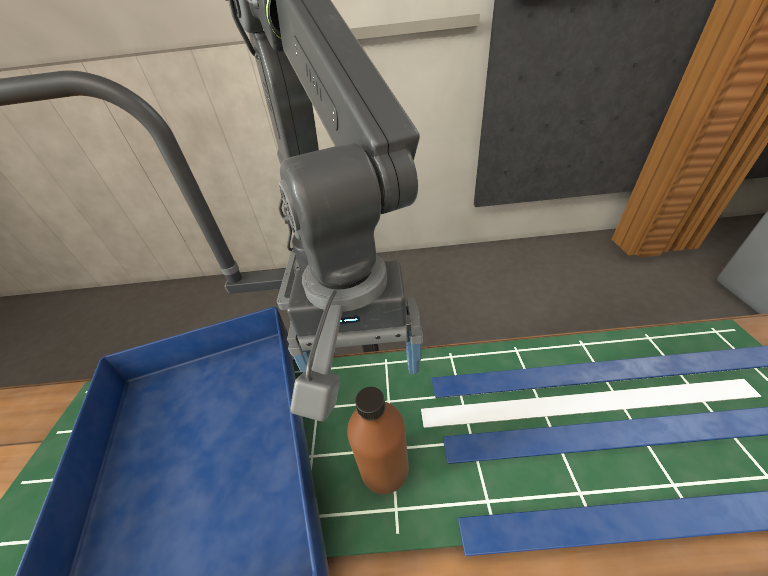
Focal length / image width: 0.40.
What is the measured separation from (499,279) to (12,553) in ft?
6.65

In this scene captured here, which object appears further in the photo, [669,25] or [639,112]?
[639,112]

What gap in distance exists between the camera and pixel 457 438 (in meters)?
0.57

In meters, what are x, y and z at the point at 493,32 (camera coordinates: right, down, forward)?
(0.482, -1.126, 1.441)

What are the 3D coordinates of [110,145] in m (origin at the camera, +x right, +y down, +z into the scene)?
(-1.432, -0.746, 1.713)

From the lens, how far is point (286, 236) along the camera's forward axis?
2126 millimetres

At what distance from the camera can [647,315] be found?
1697mm

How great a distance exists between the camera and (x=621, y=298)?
70.91 inches

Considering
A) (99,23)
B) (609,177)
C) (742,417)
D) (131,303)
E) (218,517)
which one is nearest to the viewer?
(218,517)

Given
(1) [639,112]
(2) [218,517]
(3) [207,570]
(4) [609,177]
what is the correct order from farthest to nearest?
(4) [609,177]
(1) [639,112]
(2) [218,517]
(3) [207,570]

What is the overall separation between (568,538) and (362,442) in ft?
1.05

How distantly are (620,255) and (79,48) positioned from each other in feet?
10.13

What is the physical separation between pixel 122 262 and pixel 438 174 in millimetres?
2155

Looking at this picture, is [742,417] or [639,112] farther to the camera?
[639,112]

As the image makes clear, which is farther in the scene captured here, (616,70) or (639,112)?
(639,112)

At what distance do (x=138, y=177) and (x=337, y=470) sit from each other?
2041 mm

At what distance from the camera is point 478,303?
1.87 meters

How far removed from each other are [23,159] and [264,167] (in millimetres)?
1248

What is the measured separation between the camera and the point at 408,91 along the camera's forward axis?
168.3cm

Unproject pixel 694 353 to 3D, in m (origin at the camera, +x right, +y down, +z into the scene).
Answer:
(0.618, 0.130, 0.652)

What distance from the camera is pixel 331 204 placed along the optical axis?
0.20 meters

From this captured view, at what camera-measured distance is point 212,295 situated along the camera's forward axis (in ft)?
6.99

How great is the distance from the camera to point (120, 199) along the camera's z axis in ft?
6.25
